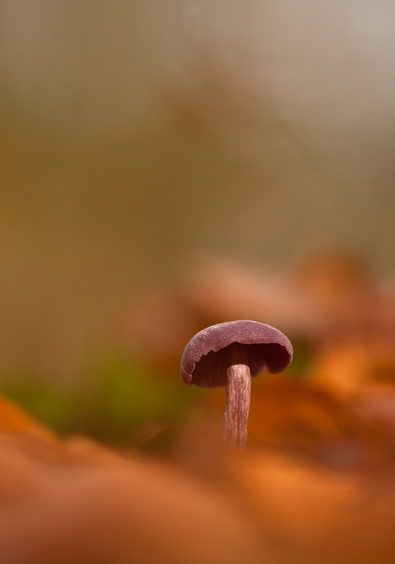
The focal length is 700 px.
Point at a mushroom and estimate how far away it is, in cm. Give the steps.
Position in the image: (234, 366)
Opposite edges: (224, 441), (246, 321)
Size in the image = √((246 − 224)² + (441 − 321)²) = 122 px
Physical size ≈ 3.3 cm
Distance = focal length × physical size ÷ size in the image = 700 × 3.3 ÷ 122 = 18.9 cm
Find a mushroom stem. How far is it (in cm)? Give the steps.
Position in the image: (237, 397)
Opposite edges: (235, 447), (238, 343)
Size in the image = √((238 − 235)² + (447 − 343)²) = 104 px
Physical size ≈ 2.8 cm
Distance = focal length × physical size ÷ size in the image = 700 × 2.8 ÷ 104 = 18.8 cm
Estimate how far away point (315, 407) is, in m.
0.19
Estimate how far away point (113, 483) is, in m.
0.12
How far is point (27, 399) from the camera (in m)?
0.22
